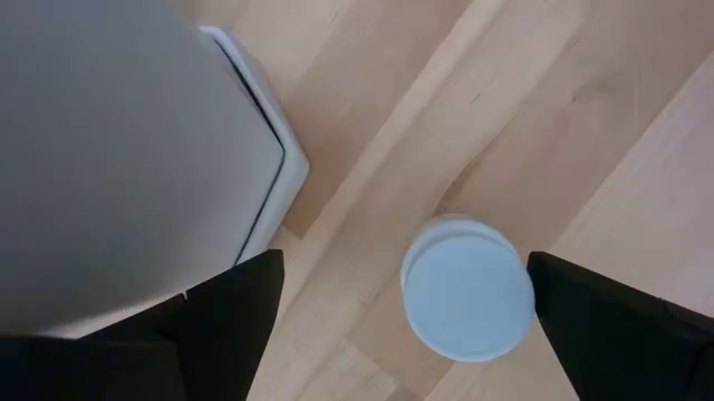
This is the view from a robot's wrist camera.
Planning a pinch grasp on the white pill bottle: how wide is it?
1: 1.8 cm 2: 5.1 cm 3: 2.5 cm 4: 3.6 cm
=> 4
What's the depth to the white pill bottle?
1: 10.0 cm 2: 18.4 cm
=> 1
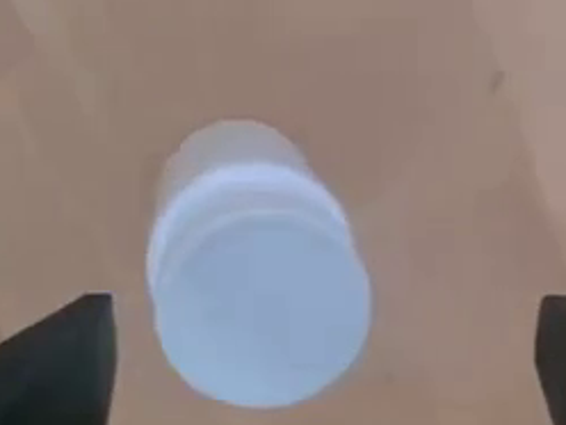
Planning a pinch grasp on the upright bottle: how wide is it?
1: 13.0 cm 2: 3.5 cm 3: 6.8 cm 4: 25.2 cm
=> 2
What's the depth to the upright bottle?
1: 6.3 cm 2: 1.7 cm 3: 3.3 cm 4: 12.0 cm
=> 4
